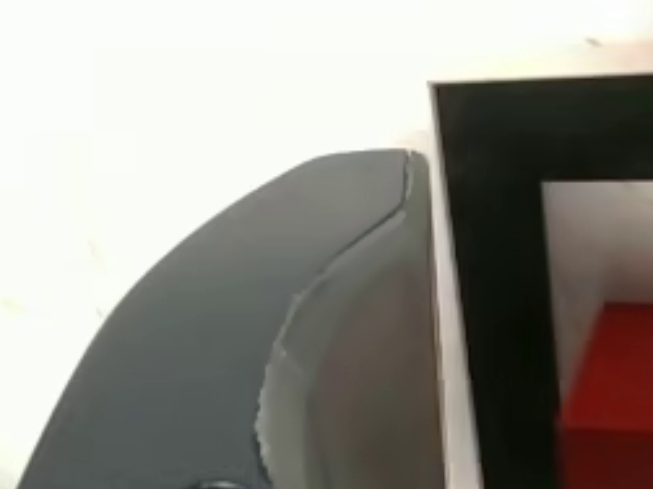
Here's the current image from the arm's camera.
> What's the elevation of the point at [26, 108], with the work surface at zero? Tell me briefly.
It's 0 mm up.
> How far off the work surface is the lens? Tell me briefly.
The camera is at 164 mm.
